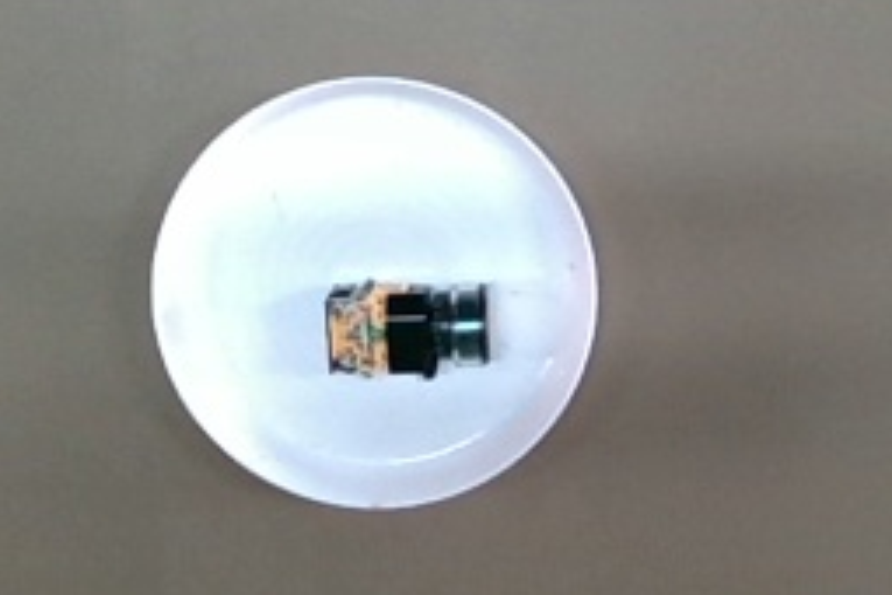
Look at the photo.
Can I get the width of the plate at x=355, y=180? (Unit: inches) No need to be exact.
About 7 in.

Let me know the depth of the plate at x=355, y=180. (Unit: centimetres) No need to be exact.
Somewhere near 57 cm.

